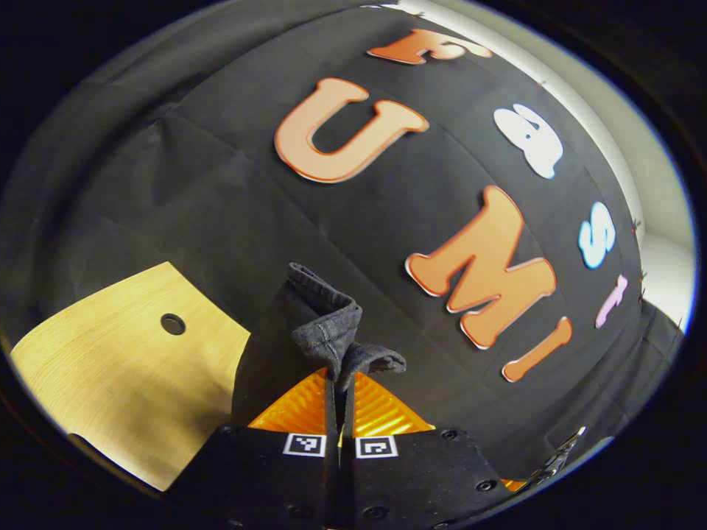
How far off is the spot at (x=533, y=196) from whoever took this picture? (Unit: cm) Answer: 47.0 centimeters
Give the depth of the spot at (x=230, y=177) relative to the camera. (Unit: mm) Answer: 555 millimeters
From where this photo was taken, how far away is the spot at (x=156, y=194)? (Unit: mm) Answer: 511 millimeters
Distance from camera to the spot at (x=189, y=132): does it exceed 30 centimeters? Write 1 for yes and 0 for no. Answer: 1
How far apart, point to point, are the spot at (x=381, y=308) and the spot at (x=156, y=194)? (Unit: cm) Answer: 77.5 centimeters
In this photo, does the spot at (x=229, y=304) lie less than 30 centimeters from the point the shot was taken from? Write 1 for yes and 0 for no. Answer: 0
